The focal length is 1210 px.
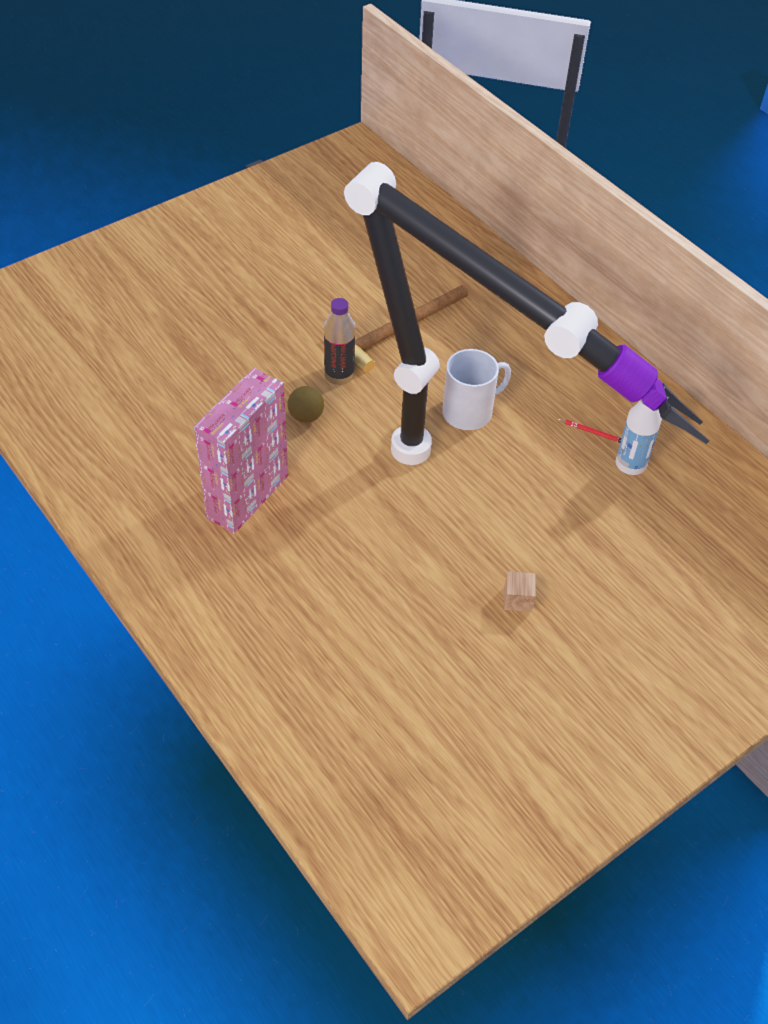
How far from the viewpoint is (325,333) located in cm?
210.9

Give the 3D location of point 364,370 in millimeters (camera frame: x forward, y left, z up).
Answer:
(2200, 36, 258)

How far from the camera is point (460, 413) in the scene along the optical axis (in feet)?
6.89

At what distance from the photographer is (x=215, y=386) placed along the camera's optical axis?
2177 mm

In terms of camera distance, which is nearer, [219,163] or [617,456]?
[617,456]

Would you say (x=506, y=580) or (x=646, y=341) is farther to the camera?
(x=646, y=341)

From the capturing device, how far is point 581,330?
5.279 feet

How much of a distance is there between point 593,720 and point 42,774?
53.41 inches

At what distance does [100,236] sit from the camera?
242.2 cm

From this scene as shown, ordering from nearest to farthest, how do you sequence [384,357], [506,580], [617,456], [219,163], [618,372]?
[618,372], [506,580], [617,456], [384,357], [219,163]

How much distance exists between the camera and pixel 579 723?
1.78m

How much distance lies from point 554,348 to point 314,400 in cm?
57.2

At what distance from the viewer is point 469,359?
2114mm

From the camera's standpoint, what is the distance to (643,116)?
4190 millimetres

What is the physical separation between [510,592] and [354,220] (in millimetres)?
980

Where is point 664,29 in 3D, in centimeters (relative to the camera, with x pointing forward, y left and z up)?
(454.2, -105.4, 181.4)

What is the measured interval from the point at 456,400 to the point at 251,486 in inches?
15.56
